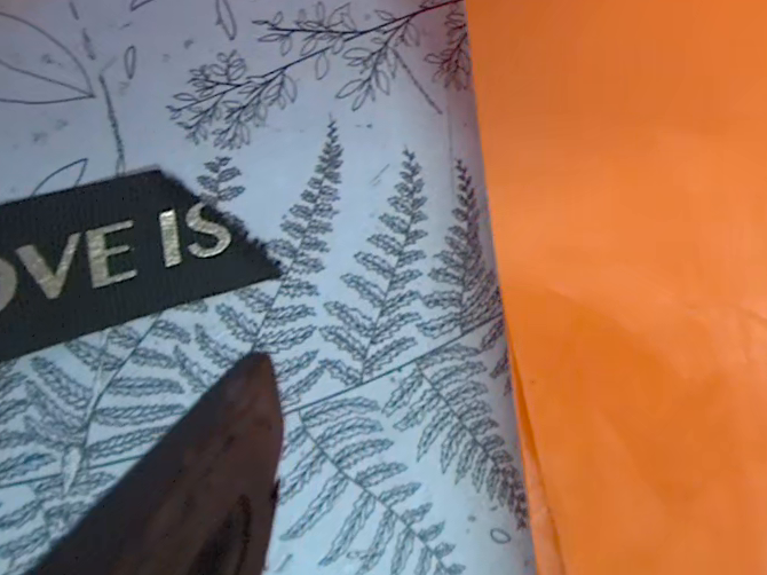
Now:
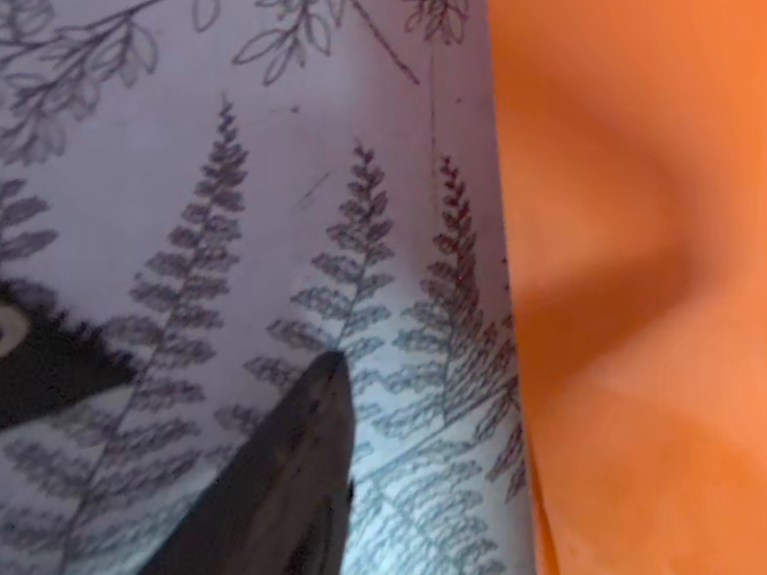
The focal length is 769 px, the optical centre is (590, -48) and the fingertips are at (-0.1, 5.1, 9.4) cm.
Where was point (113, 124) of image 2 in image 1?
[274, 129]
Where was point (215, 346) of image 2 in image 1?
[325, 263]
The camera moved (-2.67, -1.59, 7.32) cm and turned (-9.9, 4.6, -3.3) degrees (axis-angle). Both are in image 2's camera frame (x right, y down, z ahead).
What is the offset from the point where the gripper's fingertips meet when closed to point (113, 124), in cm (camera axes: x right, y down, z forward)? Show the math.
In image 1: (274, 129)
Lens distortion: small
With the camera's turn undone = (274, 129) rotated by (9.9, -4.6, 3.3) degrees = (201, -23)
Shift in y = -23 − 124 = -147 px
Pixels from centre = -23 − (-48) = 25 px
Depth = (focal length × move down − pixels from centre × move ahead) / shift = (769 × (-1.59) − 25 × 7.32) / (-147) = (-1222.71 − 183) / (-147) = -1405.71 / (-147) = 9.6 cm
Right of the camera = (x − centre x) × depth / focal length = (113 − 590) × 9.6 / 769 = -6.0 cm
Down from the camera = (y − centre y) × depth / focal length = (124 − (-48)) × 9.6 / 769 = 2.1 cm
Offset = (right, down, depth) − fingertips = (-6.0, 2.1, 9.6) − (-0.1, 5.1, 9.4) = (-5.9, -3.0, 0.2) cm
Is that point where the fingertips would close? no
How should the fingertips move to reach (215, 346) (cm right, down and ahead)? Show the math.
In image 1: (325, 263)
Lens distortion: small
With the camera's turn undone = (325, 263) rotated by (9.9, -4.6, 3.3) degrees = (256, 107)
Shift in y = 107 − 346 = -239 px
Pixels from centre = 107 − (-48) = 155 px
Depth = (focal length × move down − pixels from centre × move ahead) / shift = (769 × (-1.59) − 155 × 7.32) / (-239) = (-1222.71 − 1134.6) / (-239) = -2357.31 / (-239) = 9.9 cm
Right of the camera ≈ -4.8 cm
Down from the camera ≈ 4.7 cm
Offset = (right, down, depth) − fingertips = (-4.8, 4.7, 9.9) − (-0.1, 5.1, 9.4) = (-4.7, -0.4, 0.5) cm
Is that point where the fingertips would close? maybe
